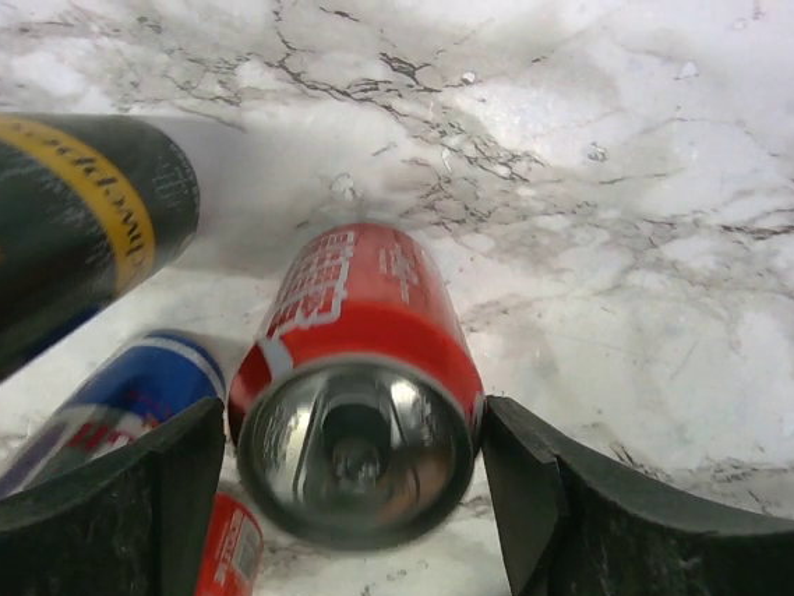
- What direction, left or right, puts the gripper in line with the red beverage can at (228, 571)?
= left
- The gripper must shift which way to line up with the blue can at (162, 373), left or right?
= left
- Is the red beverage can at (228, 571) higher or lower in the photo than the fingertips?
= lower
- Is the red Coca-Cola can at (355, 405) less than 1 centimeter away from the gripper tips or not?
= no
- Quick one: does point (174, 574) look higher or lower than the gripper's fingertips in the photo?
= lower
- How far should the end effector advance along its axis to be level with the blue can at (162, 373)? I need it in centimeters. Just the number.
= 3.9
